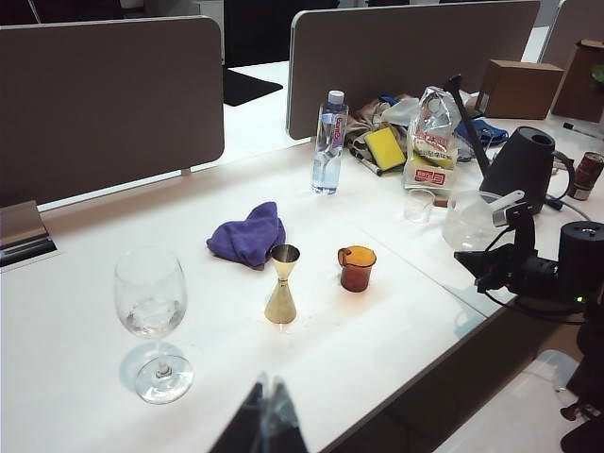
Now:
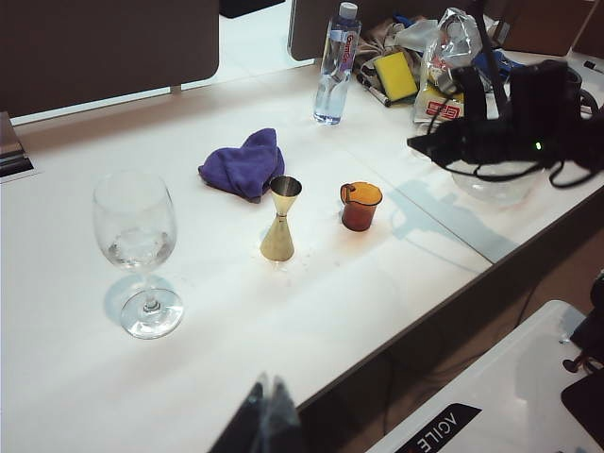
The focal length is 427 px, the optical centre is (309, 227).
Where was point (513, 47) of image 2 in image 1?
[494, 114]
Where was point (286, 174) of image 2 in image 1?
[286, 242]
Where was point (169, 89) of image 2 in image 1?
[180, 171]
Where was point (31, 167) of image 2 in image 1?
[54, 248]
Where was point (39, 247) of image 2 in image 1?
[61, 322]
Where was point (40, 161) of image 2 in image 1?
[62, 243]
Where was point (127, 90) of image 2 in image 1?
[142, 175]
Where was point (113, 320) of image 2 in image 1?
[128, 387]
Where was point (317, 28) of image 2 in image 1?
[312, 111]
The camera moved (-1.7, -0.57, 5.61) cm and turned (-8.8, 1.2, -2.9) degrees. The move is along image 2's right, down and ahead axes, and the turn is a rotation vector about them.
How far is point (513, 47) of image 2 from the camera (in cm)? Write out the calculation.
Same point in image 1: (494, 114)
Lens distortion: small
With the camera's turn undone = (494, 114) rotated by (8.8, -1.2, 2.9) degrees = (500, 52)
Shift in x = 500 - 513 = -13 px
Pixels from centre = 500 - 309 = 191 px
Depth = (focal length · move right - pixels from centre · move ahead) / shift = (427 · (-1.7) - 191 · 5.61) / (-13) = (-725.9 - 1071.51) / (-13) = -1797.41 / (-13) = 138.3 cm
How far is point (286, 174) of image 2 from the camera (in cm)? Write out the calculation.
Same point in image 1: (286, 242)
Lens distortion: small
With the camera's turn undone = (286, 242) rotated by (8.8, -1.2, 2.9) degrees = (278, 175)
Shift in x = 278 - 286 = -8 px, too small to triangulate
Estimated depth ≈ 79.2 cm
